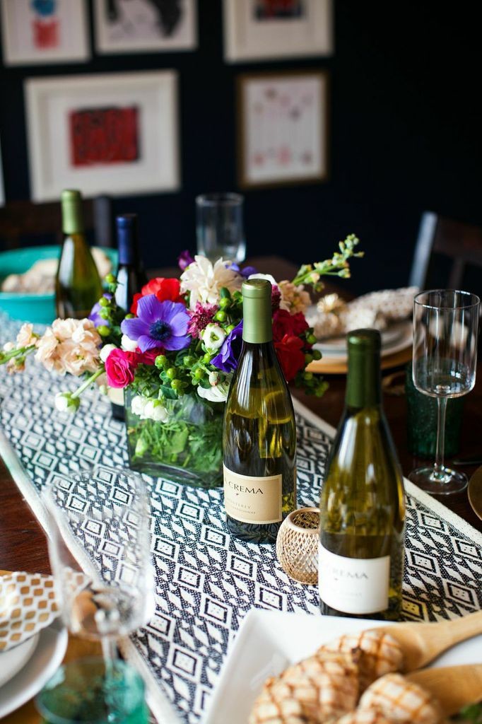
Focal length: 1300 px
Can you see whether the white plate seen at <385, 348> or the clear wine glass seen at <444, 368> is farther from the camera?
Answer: white plate
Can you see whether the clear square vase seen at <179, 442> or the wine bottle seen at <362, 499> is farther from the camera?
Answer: clear square vase
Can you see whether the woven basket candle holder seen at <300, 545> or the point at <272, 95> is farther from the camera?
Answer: point at <272, 95>
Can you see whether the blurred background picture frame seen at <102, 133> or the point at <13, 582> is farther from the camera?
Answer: blurred background picture frame seen at <102, 133>
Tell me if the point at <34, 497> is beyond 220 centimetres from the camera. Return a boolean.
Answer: false
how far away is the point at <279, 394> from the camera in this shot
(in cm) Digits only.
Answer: 145
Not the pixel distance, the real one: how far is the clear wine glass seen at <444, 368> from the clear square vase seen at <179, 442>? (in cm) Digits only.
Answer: 33
